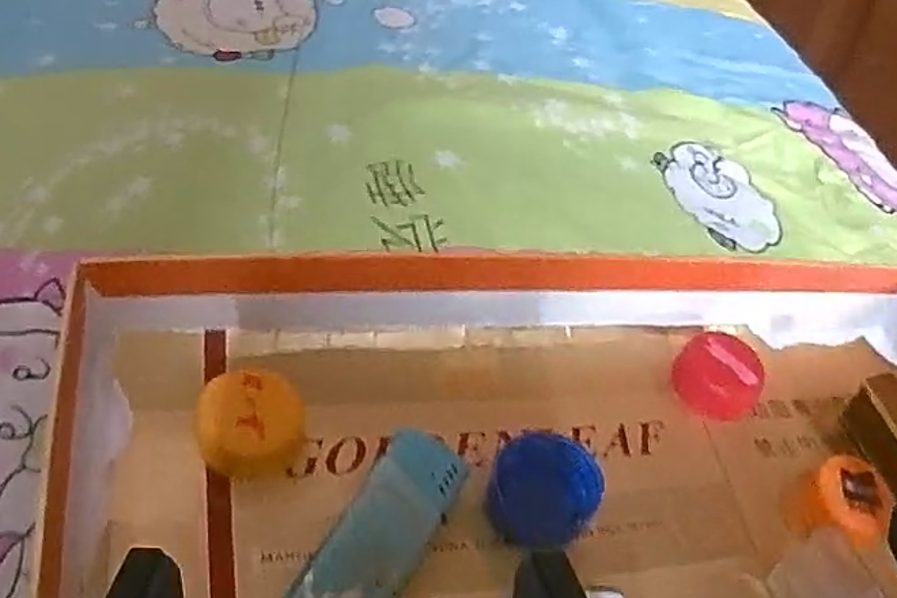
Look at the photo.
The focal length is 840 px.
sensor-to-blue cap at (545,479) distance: 21.1 cm
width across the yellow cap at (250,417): 2.9 cm
